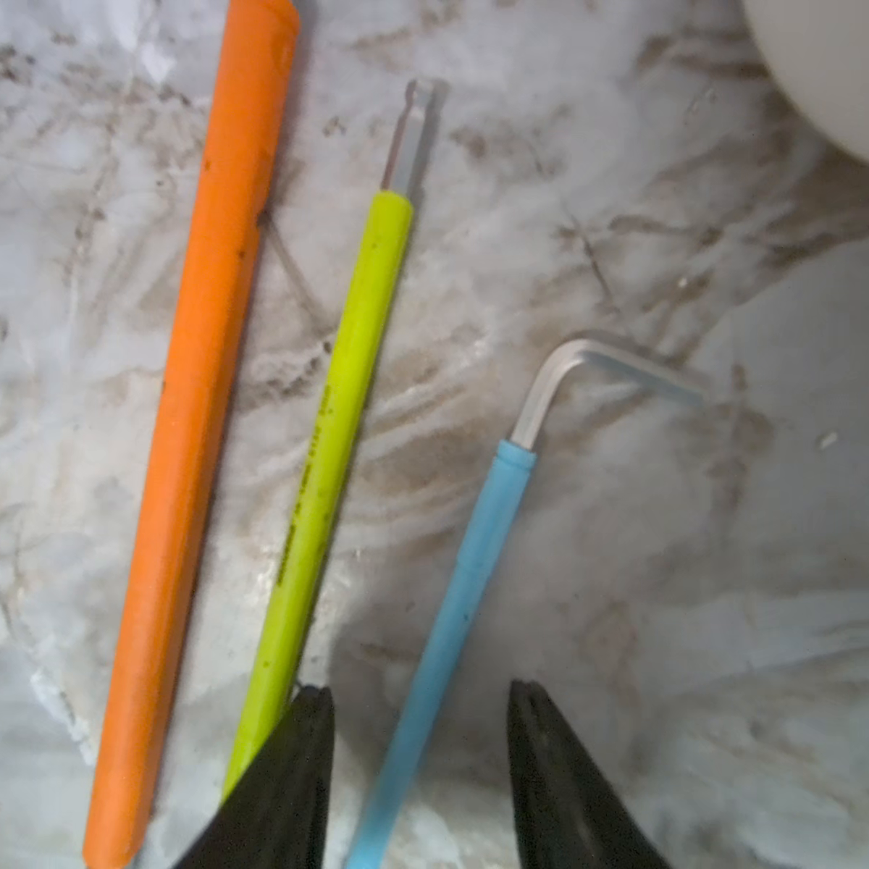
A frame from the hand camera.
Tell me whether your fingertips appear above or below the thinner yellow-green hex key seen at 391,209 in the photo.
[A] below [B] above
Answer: [A]
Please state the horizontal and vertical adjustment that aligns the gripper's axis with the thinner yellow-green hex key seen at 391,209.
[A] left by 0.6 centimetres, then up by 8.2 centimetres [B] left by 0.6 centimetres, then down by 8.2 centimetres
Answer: [A]
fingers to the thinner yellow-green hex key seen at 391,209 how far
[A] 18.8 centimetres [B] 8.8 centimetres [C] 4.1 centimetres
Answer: [B]
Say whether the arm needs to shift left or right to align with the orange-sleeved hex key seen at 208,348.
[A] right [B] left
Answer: [B]
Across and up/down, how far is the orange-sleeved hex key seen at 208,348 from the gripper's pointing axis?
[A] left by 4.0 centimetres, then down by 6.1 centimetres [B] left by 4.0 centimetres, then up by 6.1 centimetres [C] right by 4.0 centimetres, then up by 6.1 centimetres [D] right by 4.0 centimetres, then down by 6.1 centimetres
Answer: [B]
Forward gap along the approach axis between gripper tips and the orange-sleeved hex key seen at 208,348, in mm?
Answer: 22 millimetres
